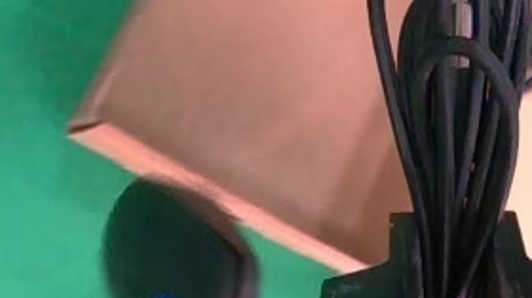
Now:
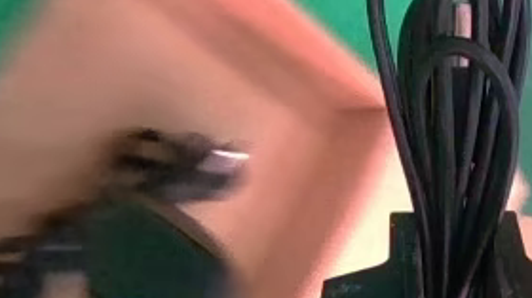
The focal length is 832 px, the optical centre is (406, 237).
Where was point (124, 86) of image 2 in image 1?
out of view
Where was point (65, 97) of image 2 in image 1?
out of view
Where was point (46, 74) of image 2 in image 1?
out of view
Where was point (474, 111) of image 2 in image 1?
on the gripper
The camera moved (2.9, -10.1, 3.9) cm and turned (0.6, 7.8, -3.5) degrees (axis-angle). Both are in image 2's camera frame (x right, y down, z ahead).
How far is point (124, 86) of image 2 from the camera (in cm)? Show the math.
Same point in image 1: out of view, so can't triangulate
Depth ≈ 40.6 cm
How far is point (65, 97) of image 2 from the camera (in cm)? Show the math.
Same point in image 1: out of view, so can't triangulate
Depth ≈ 38.7 cm
